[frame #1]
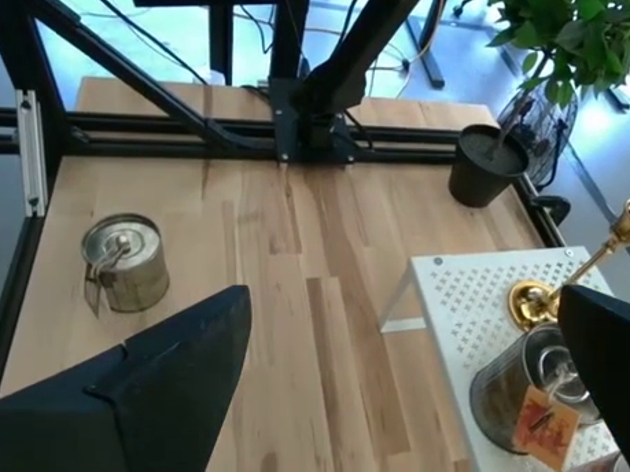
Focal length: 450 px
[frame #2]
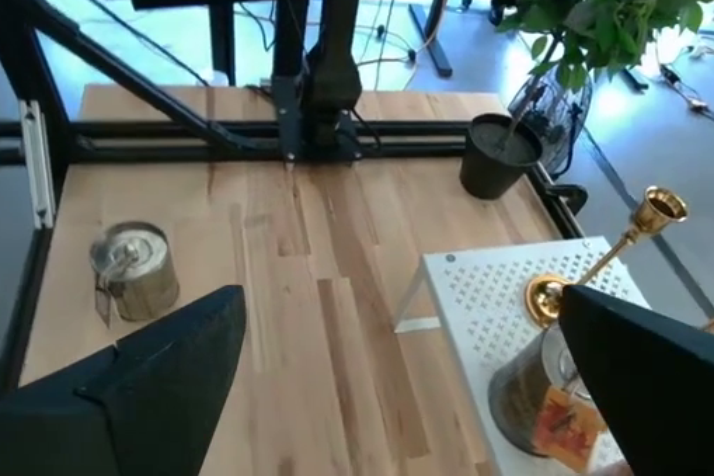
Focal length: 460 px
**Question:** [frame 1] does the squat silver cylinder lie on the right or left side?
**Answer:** Left

